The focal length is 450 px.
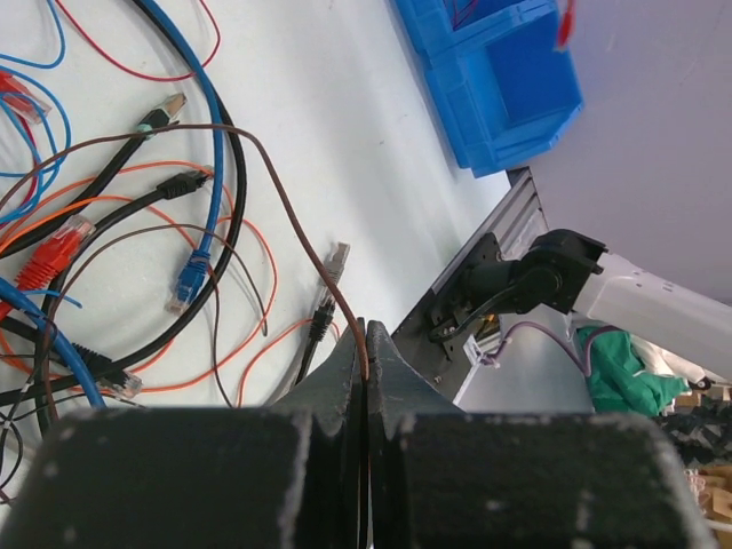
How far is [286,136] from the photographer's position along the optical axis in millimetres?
370

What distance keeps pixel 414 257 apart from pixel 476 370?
17.2 centimetres

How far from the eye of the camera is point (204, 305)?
11.77 inches

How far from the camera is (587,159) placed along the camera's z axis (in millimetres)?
702

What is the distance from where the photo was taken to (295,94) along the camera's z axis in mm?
381

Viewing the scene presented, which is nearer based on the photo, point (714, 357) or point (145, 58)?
point (145, 58)

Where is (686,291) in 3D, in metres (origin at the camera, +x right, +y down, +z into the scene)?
(0.308, 0.013, 0.430)

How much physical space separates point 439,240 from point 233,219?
28.0cm

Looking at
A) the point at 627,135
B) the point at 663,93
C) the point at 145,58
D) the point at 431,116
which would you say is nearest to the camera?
the point at 145,58

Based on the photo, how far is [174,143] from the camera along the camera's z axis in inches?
11.63

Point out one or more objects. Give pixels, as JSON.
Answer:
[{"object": "blue cable", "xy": [217, 154]}, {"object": "thin brown cable", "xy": [303, 237]}]

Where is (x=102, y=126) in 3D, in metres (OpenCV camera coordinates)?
(-0.159, -0.090, 0.263)

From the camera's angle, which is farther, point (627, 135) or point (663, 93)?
point (627, 135)

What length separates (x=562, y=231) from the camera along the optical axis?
1.607 feet

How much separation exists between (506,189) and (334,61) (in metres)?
0.367

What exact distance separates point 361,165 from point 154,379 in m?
0.269

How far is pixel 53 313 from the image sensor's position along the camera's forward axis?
223mm

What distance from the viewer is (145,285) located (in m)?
0.272
